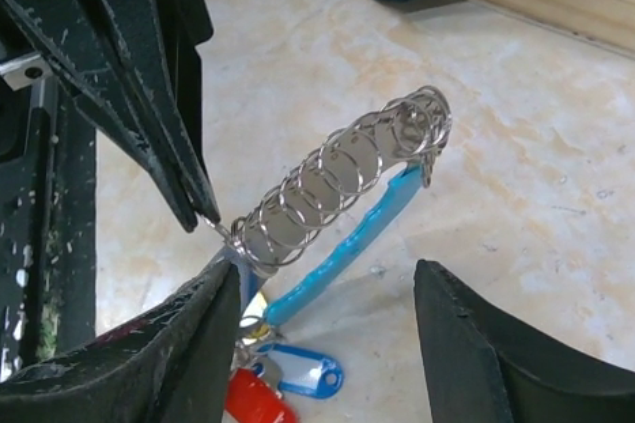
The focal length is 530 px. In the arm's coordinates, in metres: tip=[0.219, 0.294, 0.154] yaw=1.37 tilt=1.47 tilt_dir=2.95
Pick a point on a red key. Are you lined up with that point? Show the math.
Red key: pixel (254, 405)
Where the gripper would land, going straight down: (352, 400)
Offset right in the picture ≈ -0.046 m
Offset up in the picture ≈ -0.006 m
Picture right, in the arm's axes = (cos(yaw), sin(yaw)) = (cos(1.37), sin(1.37)) = (0.199, 0.980)
Picture up, in the arm's axes = (-sin(yaw), cos(yaw)) = (-0.980, 0.199)
Move = offset right × picture right + offset up × picture up = -0.046 × (0.199, 0.980) + (-0.006) × (-0.980, 0.199) = (-0.003, -0.046) m
Goal = tip + move = (0.219, 0.294) + (-0.003, -0.046) = (0.216, 0.248) m
Length of the move = √((-0.003)² + (-0.046)²) = 0.046 m
Lined up (within 0.02 m)? 0.046 ≥ 0.02, so no
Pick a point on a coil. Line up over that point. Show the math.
Coil: pixel (408, 132)
Where the gripper would land, going straight down: (352, 400)
Offset right in the picture ≈ 0.026 m
Offset up in the picture ≈ 0.057 m
Picture right, in the arm's axes = (cos(yaw), sin(yaw)) = (cos(1.37), sin(1.37)) = (0.199, 0.980)
Picture up, in the arm's axes = (-sin(yaw), cos(yaw)) = (-0.980, 0.199)
Move = offset right × picture right + offset up × picture up = 0.026 × (0.199, 0.980) + 0.057 × (-0.980, 0.199) = (-0.051, 0.037) m
Goal = tip + move = (0.219, 0.294) + (-0.051, 0.037) = (0.168, 0.331) m
Length of the move = √((-0.051)² + 0.037²) = 0.063 m
Lined up before moving (within 0.02 m)? 0.063 ≥ 0.02, so no
